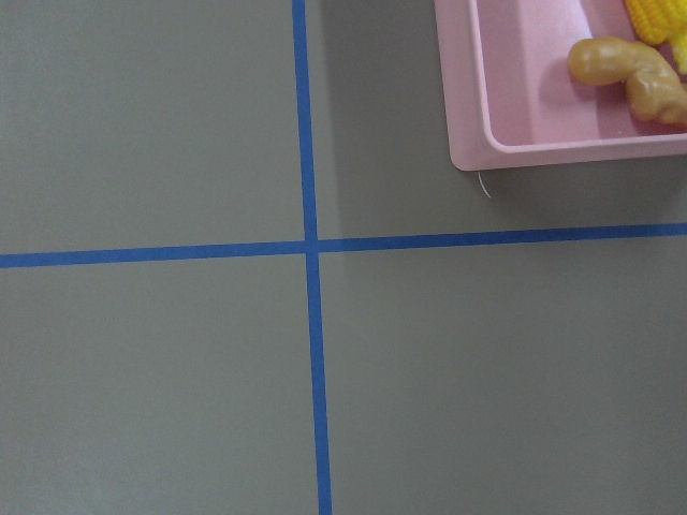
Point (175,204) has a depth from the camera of 375 millimeters.
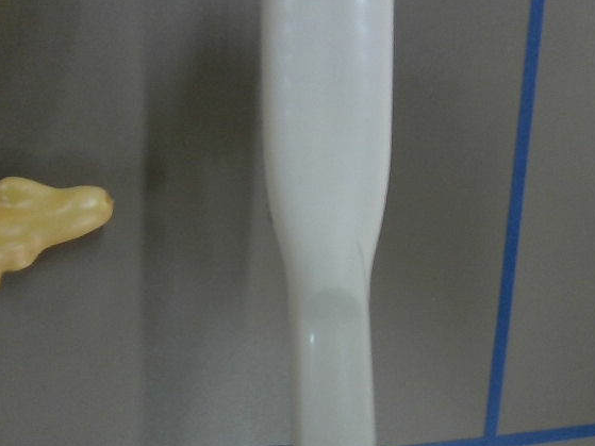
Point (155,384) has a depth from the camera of 265 millimeters.
